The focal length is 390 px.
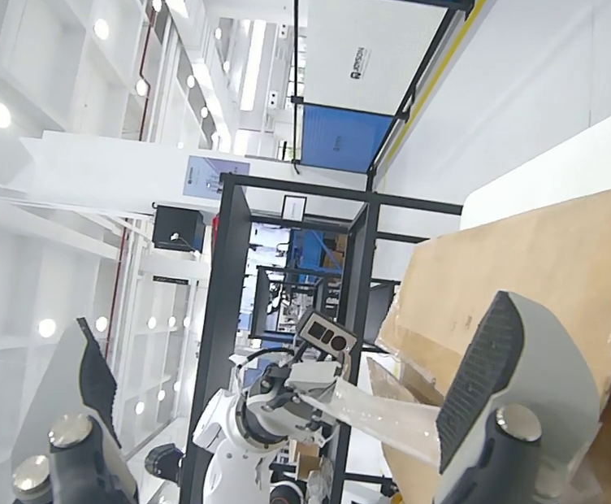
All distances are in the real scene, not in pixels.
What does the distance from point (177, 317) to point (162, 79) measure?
3.225m

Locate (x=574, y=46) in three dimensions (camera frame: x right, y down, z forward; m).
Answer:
(0.944, -0.717, 1.365)

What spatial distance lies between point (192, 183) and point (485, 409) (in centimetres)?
349.4

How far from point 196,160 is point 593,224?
11.387 ft

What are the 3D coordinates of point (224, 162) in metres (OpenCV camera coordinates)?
(-0.704, -0.722, 3.388)

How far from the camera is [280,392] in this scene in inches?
14.00

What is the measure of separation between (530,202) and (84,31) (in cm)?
507.3

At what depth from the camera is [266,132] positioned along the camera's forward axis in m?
5.494

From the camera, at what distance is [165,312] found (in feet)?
18.065

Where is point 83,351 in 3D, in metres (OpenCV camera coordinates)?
(-0.059, 0.027, 0.101)

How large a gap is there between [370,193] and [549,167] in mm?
460

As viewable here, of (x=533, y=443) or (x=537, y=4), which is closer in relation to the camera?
(x=533, y=443)

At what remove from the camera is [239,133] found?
5.674 m

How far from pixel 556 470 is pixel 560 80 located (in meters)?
1.746

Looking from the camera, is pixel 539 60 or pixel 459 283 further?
pixel 539 60

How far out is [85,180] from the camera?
11.090ft

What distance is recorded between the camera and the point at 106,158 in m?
3.389

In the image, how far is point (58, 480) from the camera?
2.63 inches

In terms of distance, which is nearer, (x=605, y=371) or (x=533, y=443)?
(x=533, y=443)

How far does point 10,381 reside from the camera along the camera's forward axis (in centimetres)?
373.6

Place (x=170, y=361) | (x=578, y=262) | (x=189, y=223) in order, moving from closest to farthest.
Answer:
(x=578, y=262), (x=189, y=223), (x=170, y=361)

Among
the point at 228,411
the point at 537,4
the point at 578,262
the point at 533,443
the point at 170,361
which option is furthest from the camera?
the point at 170,361

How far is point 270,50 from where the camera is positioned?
5560 mm
